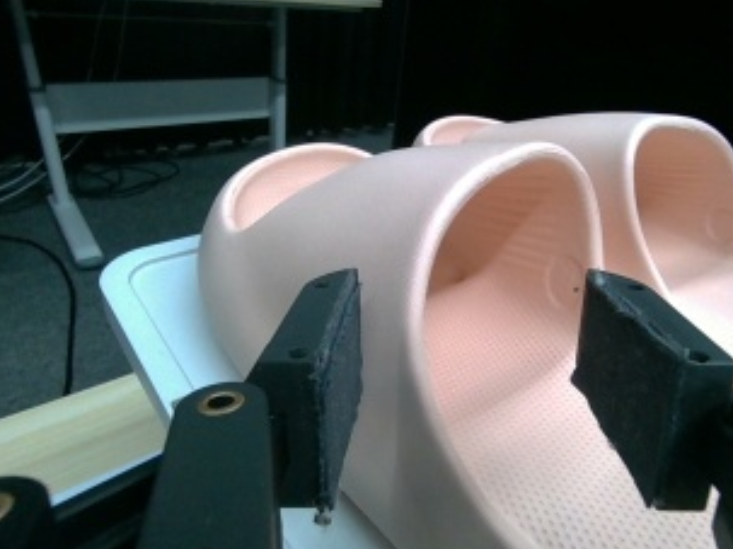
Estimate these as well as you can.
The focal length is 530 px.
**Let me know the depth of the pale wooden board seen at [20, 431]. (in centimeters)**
37.1

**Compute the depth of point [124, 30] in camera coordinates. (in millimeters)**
1729

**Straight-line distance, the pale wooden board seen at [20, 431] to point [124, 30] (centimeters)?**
169.9

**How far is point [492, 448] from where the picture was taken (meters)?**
0.123

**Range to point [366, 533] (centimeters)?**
13.3

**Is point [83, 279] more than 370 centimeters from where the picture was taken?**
no

